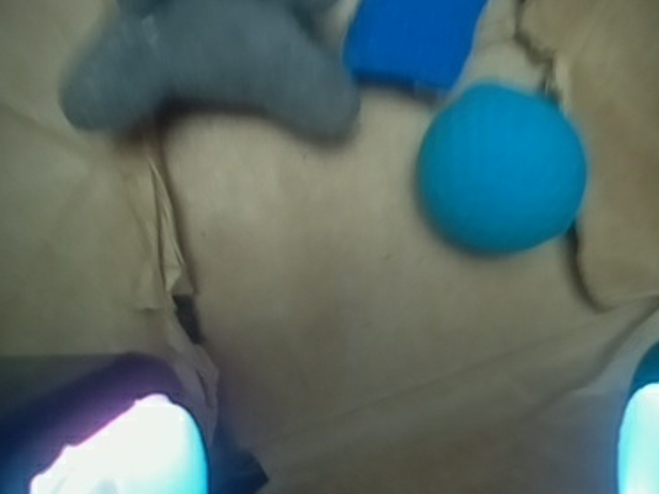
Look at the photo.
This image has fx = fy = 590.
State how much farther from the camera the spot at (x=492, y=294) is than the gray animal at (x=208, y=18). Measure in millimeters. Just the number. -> 43
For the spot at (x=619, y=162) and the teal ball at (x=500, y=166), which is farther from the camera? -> spot at (x=619, y=162)
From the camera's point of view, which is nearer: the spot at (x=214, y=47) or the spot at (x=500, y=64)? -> spot at (x=214, y=47)
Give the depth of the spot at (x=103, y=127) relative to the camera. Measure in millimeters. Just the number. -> 119
